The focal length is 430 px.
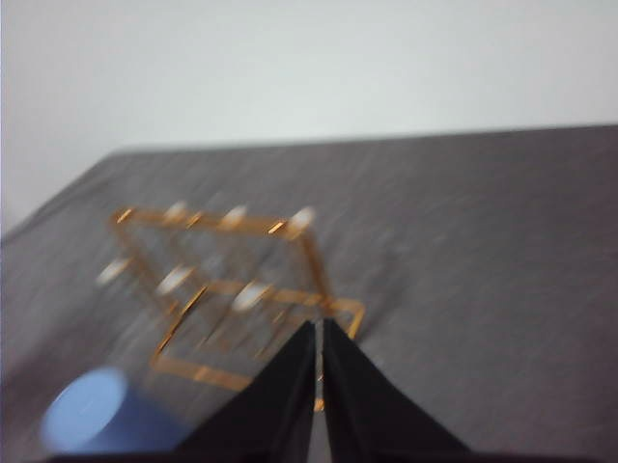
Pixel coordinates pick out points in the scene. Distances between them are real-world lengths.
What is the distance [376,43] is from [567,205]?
14.77 inches

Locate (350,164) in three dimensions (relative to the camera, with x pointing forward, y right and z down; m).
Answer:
(0.744, 0.057, -0.113)

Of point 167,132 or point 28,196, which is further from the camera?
point 28,196

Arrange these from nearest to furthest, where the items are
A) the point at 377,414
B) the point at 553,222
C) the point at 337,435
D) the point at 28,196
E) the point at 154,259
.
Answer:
1. the point at 377,414
2. the point at 337,435
3. the point at 553,222
4. the point at 154,259
5. the point at 28,196

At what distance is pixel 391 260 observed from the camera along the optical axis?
1.772ft

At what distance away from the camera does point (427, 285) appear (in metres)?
0.496

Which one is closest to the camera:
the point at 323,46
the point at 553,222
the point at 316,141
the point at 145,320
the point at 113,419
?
the point at 113,419

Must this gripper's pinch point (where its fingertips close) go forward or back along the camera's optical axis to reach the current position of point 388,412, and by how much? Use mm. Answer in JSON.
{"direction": "back", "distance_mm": 47}

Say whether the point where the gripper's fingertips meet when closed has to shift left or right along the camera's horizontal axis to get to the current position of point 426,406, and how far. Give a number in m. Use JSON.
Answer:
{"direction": "right", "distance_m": 0.097}

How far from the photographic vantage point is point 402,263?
53.3 cm

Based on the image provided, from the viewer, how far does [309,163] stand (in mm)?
782

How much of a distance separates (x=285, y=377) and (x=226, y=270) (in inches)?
21.03

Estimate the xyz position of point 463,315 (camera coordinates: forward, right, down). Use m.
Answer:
(0.452, 0.151, 0.089)

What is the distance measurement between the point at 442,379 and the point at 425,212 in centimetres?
25.2

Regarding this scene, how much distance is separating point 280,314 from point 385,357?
141mm

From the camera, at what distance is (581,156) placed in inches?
23.78

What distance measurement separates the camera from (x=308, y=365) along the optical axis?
0.098m

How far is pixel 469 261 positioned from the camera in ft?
1.661

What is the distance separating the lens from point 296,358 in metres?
0.098

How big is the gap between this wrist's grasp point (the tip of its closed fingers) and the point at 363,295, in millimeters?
391

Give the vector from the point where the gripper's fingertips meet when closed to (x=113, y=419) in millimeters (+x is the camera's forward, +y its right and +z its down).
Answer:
(164, -134, 95)

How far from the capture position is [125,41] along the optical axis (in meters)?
0.856

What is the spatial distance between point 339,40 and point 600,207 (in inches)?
17.87

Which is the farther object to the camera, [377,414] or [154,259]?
[154,259]

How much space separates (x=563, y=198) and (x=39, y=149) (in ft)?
3.971

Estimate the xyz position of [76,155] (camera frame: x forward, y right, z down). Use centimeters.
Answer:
(111.6, -61.1, -19.0)
